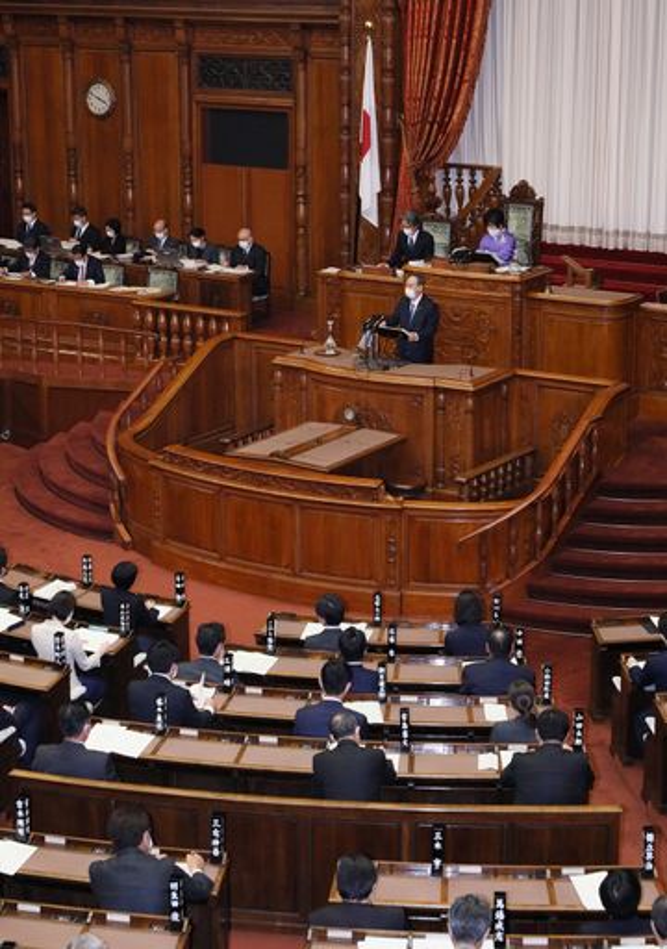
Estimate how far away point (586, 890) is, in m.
7.324
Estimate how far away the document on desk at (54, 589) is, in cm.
1118.0
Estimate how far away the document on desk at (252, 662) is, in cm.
1004.7
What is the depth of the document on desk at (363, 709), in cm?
923.4
